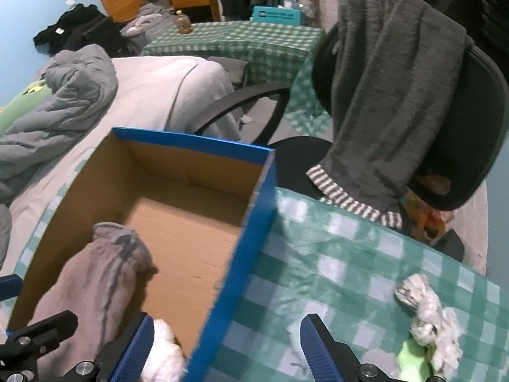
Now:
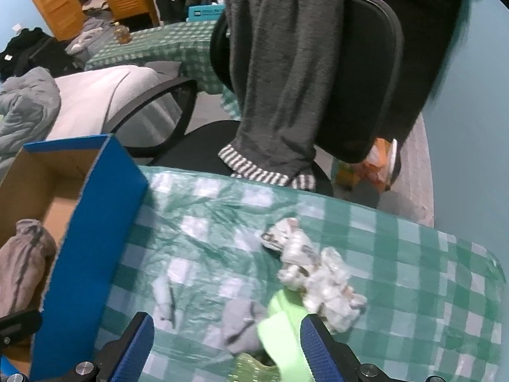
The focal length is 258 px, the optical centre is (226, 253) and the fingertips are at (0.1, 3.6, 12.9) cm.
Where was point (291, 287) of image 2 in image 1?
[420, 343]
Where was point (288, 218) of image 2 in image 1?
[419, 274]
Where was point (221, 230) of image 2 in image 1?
[356, 275]
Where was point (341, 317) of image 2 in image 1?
[452, 370]
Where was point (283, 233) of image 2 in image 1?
[418, 290]
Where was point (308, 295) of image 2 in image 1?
[436, 352]
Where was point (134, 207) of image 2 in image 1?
[262, 233]
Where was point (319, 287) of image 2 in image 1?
[444, 345]
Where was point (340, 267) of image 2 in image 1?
[456, 326]
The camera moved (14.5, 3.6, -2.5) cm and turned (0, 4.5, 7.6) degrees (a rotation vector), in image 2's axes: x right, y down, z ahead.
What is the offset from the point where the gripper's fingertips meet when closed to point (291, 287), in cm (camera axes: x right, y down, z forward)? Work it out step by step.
Match in image 1: (420, 343)
Lens distortion: too large to triangulate
Depth ≈ 25.5 cm
Right of the camera ≈ 6.6 cm
Down from the camera ≈ 3.5 cm
Offset = (right, down, depth) − fingertips = (6.6, 3.5, 25.5) − (0.1, 3.6, 12.9) = (6.5, -0.1, 12.6) cm
Between the fingers? no
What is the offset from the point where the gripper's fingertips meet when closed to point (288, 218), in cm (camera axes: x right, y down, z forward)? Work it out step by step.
Match in image 1: (419, 274)
Lens distortion: too large to triangulate
Depth ≈ 28.8 cm
Right of the camera ≈ 7.1 cm
Down from the camera ≈ -3.9 cm
Offset = (right, down, depth) − fingertips = (7.1, -3.9, 28.8) − (0.1, 3.6, 12.9) = (7.0, -7.5, 15.9) cm
Between the fingers? no
